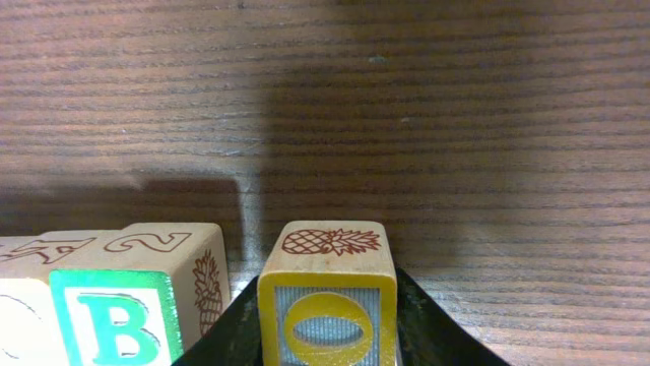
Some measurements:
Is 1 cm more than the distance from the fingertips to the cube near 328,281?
no

